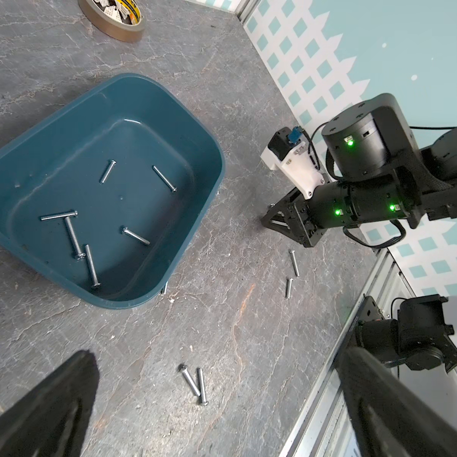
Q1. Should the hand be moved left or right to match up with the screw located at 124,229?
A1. left

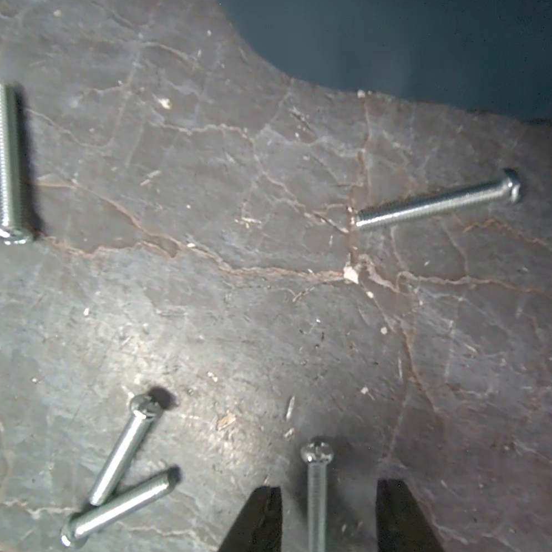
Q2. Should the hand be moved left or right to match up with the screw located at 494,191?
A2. right

